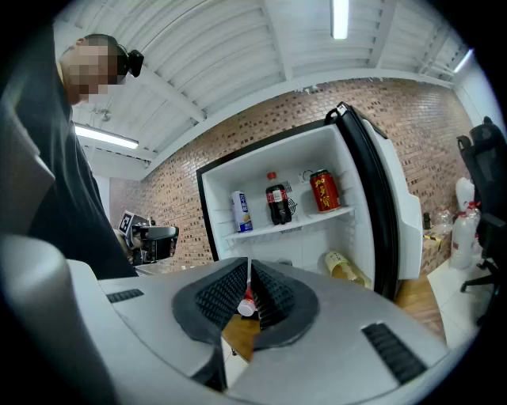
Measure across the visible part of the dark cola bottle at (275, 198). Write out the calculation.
Actual span ≈ 6.4 cm
Endpoints: (267, 200), (286, 196)
Span in the image = sqrt((286 - 267)^2 + (200 - 196)^2) = 19 px
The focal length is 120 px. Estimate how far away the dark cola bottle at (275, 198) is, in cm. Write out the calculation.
Distance from the camera = focal length * actual span / span in the image = 120 * 6.4 / 19 = 40.4 cm
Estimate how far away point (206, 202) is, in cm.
35.4
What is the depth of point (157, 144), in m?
2.138
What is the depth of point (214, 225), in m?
0.346
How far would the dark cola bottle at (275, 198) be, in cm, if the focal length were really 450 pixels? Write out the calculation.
Distance from the camera = focal length * actual span / span in the image = 450 * 6.4 / 19 = 151.6 cm
